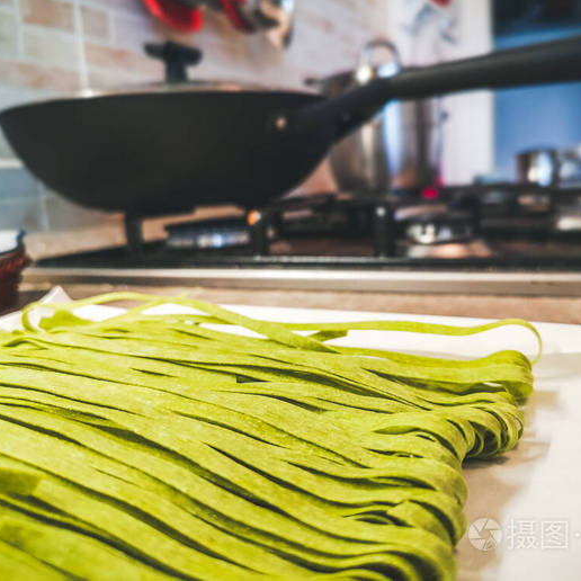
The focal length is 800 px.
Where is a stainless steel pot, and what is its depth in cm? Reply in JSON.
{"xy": [386, 133], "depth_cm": 94.2}
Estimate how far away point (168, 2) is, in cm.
81.1
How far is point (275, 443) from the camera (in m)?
0.310
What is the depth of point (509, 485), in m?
0.312
